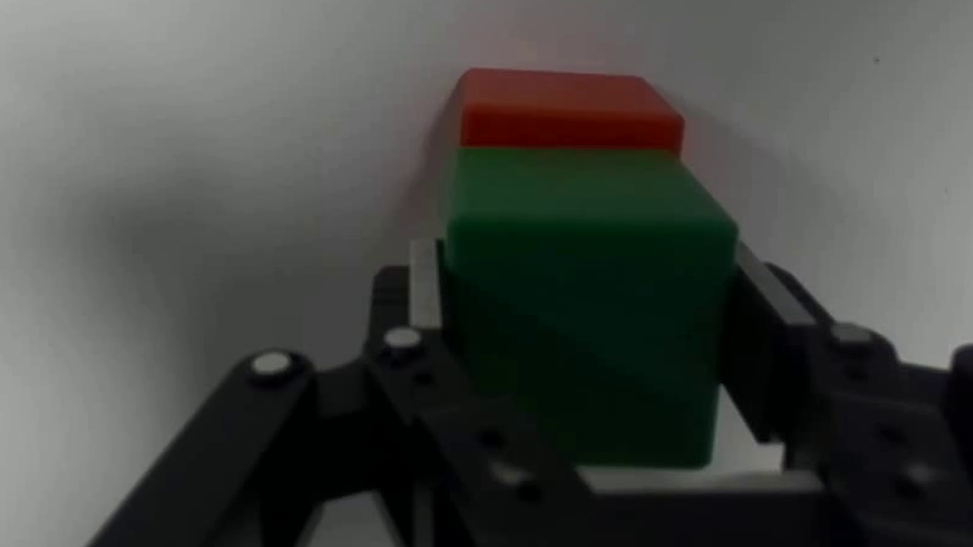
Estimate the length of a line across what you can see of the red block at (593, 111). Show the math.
True size ≈ 4.9 cm
Edges: (462, 106), (679, 115)
Apparent size = √((679 − 462)² + (115 − 106)²) = 217 px
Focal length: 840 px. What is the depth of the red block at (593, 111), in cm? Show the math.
Distance from the camera = focal length × true size ÷ apparent size = 840 × 4.9 ÷ 217 = 19.0 cm
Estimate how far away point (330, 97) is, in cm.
23.9
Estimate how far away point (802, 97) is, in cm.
23.0
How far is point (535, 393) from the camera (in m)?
0.15
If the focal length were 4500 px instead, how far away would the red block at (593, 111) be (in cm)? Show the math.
Distance from the camera = focal length × true size ÷ apparent size = 4500 × 4.9 ÷ 217 = 101.6 cm
